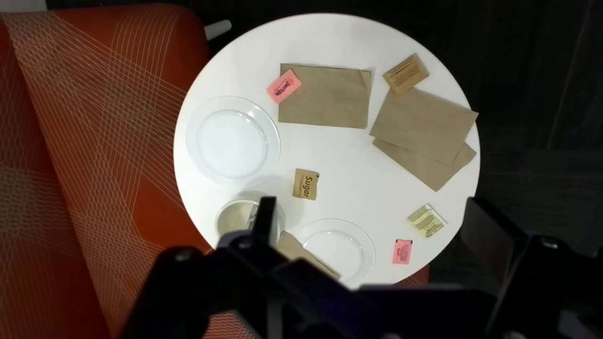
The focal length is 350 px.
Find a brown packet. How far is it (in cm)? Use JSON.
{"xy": [406, 75], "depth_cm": 60.5}
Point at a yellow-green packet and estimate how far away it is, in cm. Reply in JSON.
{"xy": [426, 221], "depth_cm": 71.9}
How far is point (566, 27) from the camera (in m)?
1.214
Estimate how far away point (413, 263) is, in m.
0.762
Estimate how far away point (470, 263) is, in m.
1.614
